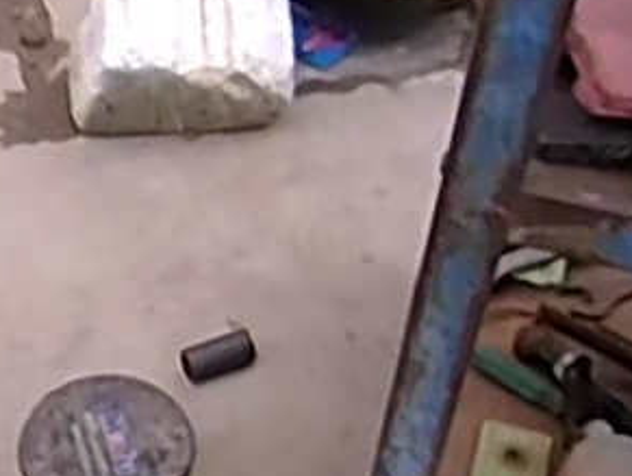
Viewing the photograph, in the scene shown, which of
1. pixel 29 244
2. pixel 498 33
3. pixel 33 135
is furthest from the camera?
pixel 33 135

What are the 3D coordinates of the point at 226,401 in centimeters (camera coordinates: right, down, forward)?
(-7.5, 13.7, 113.5)

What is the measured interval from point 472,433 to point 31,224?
48.3 cm

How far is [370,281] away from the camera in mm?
1241

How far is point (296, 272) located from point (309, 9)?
1.194 ft

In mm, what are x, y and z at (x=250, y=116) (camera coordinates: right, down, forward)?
(-65, -121, 1340)

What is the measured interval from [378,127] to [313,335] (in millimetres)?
272

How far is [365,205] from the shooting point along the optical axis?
50.89 inches

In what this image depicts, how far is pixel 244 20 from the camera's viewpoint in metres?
1.35

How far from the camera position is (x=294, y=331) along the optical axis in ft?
3.93

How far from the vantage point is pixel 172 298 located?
47.39 inches

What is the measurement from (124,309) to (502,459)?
0.38 m

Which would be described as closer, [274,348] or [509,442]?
[509,442]

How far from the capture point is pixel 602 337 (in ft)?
3.40

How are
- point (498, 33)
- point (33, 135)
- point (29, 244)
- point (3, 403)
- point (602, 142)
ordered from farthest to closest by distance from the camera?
point (33, 135) → point (29, 244) → point (3, 403) → point (602, 142) → point (498, 33)

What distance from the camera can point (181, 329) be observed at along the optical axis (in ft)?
3.88

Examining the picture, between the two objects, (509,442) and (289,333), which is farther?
(289,333)

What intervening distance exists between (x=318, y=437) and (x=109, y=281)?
0.24 m

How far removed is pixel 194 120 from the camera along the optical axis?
132.8 cm

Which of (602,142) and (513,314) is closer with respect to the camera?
(602,142)

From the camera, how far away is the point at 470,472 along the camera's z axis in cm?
95.8

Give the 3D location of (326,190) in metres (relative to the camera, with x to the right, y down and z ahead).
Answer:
(0.010, -0.046, 1.304)

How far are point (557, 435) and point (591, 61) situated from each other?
340 millimetres
